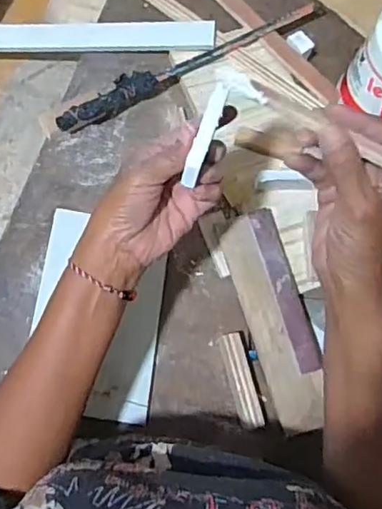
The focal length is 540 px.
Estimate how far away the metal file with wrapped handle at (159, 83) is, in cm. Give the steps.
Endpoints: (57, 129), (311, 3)
True size ≈ 30.9 cm
Size in the image = √((311 - 57)² + (129 - 3)²) = 284 px
Depth = focal length × true size / size in the image = 540 × 30.9 / 284 = 58.8 cm
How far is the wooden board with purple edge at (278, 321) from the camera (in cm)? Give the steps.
Endpoints: (244, 213), (311, 430)
True size ≈ 21.1 cm
Size in the image = √((311 - 244)² + (430 - 213)²) = 227 px
Depth = focal length × true size / size in the image = 540 × 21.1 / 227 = 50.2 cm
